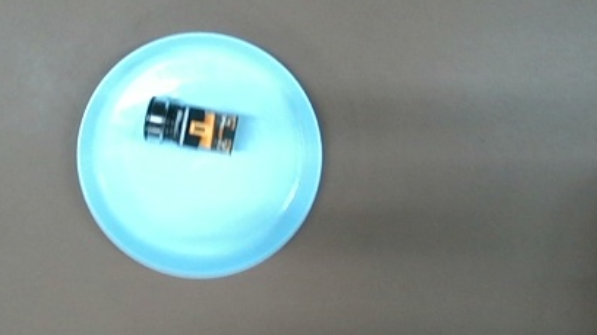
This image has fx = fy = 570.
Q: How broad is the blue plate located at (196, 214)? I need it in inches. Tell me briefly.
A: The blue plate located at (196, 214) has a width of 7.3 in.
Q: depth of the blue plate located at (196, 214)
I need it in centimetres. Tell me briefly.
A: Looking through the camera, the blue plate located at (196, 214) is about 44.9 cm away.
